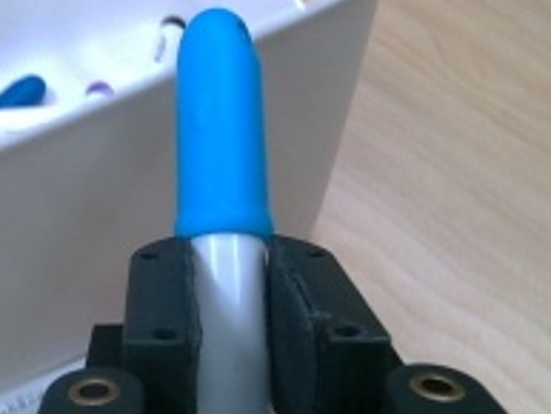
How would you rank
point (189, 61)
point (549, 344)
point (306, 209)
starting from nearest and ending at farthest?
point (189, 61), point (306, 209), point (549, 344)

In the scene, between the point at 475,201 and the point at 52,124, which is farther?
the point at 475,201

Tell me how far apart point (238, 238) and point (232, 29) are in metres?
0.04

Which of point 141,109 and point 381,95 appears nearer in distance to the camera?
point 141,109

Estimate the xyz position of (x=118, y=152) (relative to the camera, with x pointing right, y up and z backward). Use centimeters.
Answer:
(-3.6, 1.3, -14.0)

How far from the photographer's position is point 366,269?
0.27 m

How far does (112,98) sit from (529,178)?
0.23 meters

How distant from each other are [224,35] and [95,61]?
22.7cm

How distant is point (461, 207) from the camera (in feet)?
0.95

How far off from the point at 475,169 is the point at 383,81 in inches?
2.50

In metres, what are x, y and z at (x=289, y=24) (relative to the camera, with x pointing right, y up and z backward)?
(0.002, 0.038, -0.134)

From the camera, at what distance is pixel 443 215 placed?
0.29 meters

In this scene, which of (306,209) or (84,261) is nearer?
(84,261)

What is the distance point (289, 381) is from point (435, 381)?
0.061 ft

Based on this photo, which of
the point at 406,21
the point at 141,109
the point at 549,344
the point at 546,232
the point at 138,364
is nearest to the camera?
the point at 138,364

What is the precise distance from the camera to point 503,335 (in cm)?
25.9

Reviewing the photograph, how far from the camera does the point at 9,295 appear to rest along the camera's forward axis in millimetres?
168

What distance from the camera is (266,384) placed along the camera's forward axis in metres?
0.09

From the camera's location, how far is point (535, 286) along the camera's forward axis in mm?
271

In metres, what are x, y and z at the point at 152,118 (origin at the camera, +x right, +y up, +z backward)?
(-0.028, 0.020, -0.138)

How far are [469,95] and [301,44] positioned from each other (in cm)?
19.7

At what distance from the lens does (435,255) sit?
0.28 meters

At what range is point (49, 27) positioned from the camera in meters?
0.30
